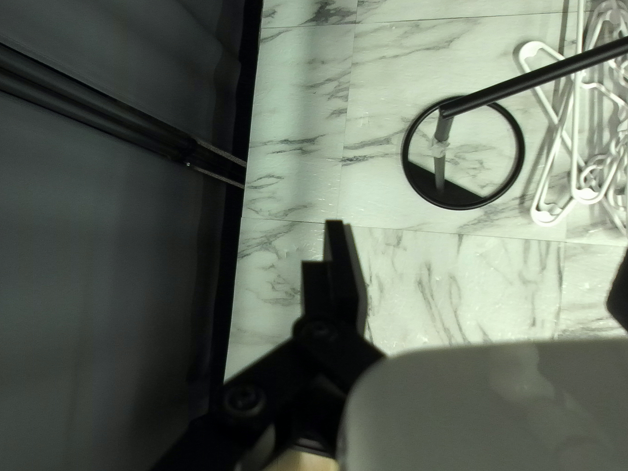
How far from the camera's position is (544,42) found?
67.3 centimetres

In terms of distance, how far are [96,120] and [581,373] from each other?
626mm

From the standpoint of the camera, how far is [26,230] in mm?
513

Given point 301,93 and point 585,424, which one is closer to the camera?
point 585,424

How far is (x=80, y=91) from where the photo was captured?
1.808ft

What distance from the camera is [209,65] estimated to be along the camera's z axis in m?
0.846

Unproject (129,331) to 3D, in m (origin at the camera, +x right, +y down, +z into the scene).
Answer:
(-0.270, 0.140, 0.685)

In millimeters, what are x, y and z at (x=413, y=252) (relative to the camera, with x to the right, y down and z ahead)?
(141, 24, 695)

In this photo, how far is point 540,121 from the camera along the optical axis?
26.23 inches

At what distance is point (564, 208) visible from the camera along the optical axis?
0.645 metres

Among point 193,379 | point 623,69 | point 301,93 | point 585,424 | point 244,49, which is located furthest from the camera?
point 244,49

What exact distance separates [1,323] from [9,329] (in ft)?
0.045

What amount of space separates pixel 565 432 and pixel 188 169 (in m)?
0.806

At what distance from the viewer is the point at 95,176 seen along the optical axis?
0.610m

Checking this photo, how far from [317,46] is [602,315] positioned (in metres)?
0.553

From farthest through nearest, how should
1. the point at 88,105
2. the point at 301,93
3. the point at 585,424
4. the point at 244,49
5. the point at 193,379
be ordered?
the point at 244,49 > the point at 193,379 > the point at 301,93 > the point at 88,105 > the point at 585,424

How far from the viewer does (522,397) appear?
7.5 centimetres

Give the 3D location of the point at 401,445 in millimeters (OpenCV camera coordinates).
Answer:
(12, 30, 69)

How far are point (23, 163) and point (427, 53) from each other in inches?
21.78

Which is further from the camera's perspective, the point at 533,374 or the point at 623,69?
the point at 623,69

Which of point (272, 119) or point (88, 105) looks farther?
point (272, 119)

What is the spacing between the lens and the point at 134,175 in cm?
68.4

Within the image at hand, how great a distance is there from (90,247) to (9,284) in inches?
4.75
